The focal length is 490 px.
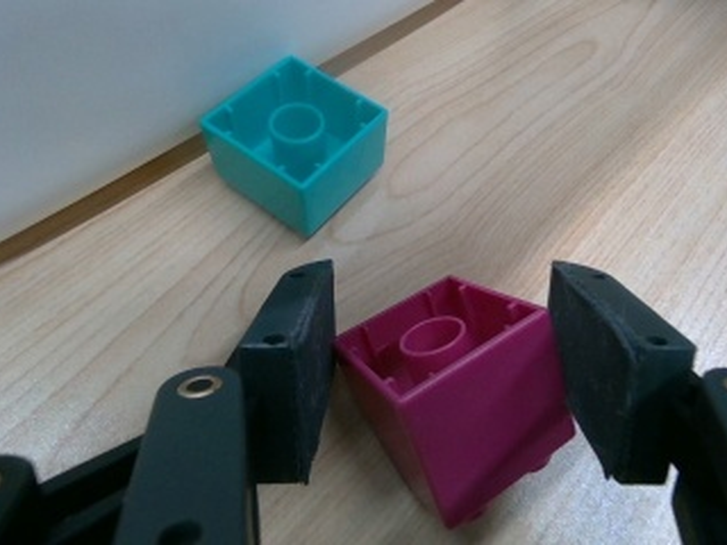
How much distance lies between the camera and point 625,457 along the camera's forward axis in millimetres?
66

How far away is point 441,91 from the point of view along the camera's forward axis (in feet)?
0.516

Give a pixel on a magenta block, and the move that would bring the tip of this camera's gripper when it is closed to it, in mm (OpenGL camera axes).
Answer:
(457, 398), offset (-3, -11, 41)

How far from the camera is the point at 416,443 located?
2.72 inches

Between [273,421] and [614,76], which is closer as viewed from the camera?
[273,421]

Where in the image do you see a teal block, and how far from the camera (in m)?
[294,141], 0.115 m

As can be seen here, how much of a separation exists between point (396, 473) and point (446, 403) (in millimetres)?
38

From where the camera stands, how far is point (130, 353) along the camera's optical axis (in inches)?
4.41

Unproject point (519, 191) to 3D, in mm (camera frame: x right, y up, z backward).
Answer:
(45, 23, -138)

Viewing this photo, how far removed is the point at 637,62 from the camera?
0.169 m

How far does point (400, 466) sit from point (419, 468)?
2.0cm

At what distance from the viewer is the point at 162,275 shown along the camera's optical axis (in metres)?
0.122

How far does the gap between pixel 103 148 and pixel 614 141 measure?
5.59 inches

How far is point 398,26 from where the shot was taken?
17.2 centimetres

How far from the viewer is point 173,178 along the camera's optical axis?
0.136 metres

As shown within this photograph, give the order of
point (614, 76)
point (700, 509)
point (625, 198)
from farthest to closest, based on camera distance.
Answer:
point (614, 76) → point (625, 198) → point (700, 509)

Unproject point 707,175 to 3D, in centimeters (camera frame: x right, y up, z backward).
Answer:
(10.6, 3.0, -14.4)

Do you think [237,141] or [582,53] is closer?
[237,141]
